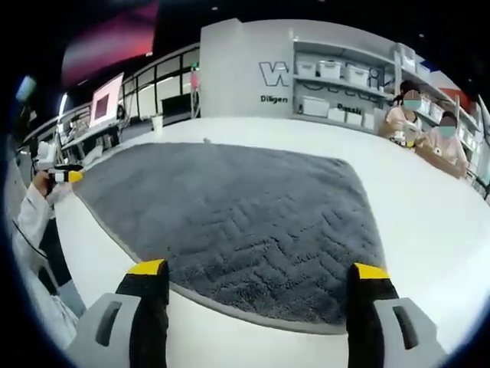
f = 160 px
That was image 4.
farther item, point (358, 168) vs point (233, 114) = point (233, 114)
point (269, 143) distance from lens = 421 mm
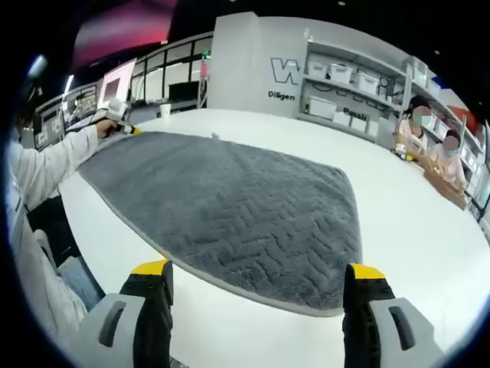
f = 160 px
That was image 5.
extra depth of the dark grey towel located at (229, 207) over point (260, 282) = 79 mm
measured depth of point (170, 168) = 278 mm
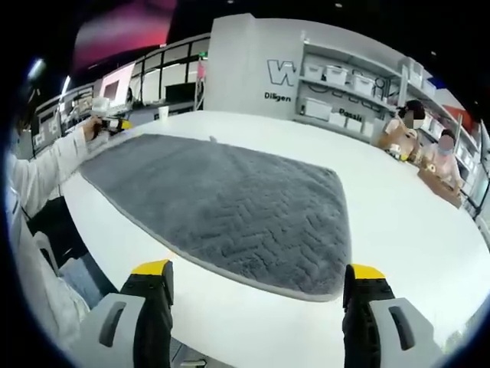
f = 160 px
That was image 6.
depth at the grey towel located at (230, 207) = 225 mm
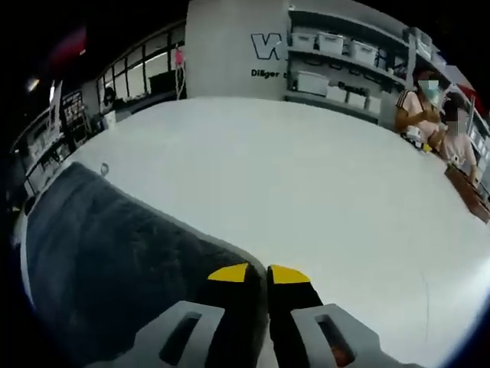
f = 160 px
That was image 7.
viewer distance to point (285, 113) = 497 mm
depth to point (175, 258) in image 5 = 137 mm
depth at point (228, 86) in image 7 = 2225 mm
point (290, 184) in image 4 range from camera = 221 mm
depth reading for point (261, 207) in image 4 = 178 mm
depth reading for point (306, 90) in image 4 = 2177 mm
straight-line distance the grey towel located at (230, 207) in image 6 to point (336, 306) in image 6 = 184 mm
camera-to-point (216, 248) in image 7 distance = 128 mm
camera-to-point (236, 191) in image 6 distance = 258 mm
